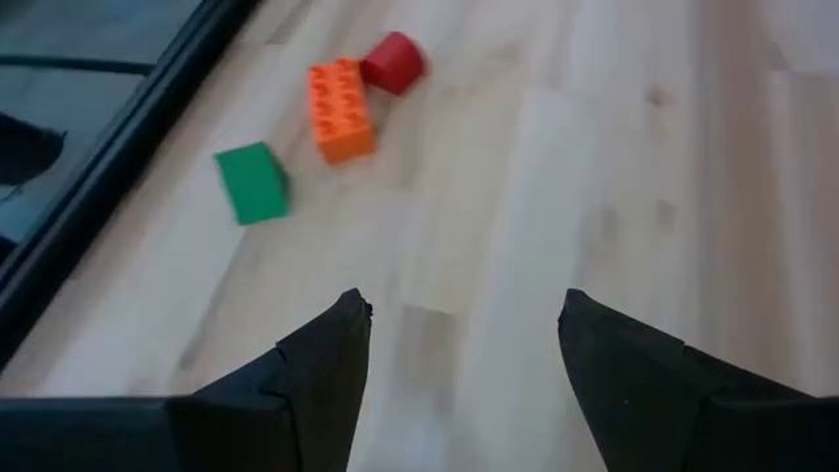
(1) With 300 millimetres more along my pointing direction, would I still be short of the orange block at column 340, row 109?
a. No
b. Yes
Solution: a. No
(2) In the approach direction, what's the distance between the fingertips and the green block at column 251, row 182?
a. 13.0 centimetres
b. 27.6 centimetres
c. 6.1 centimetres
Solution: a. 13.0 centimetres
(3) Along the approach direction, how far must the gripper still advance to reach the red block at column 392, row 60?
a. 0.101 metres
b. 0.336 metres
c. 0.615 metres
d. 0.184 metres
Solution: d. 0.184 metres
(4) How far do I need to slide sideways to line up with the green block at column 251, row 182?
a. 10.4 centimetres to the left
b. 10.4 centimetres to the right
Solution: a. 10.4 centimetres to the left
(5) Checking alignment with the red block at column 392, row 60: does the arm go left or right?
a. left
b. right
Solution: a. left
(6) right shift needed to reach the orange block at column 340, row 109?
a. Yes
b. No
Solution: b. No
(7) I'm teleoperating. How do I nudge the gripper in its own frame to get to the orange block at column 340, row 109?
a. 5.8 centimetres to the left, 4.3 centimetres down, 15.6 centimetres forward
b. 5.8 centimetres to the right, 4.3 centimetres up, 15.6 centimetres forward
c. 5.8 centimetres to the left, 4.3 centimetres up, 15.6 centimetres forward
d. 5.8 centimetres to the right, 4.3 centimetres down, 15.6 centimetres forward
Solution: c. 5.8 centimetres to the left, 4.3 centimetres up, 15.6 centimetres forward
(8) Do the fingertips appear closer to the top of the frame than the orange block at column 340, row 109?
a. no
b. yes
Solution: a. no
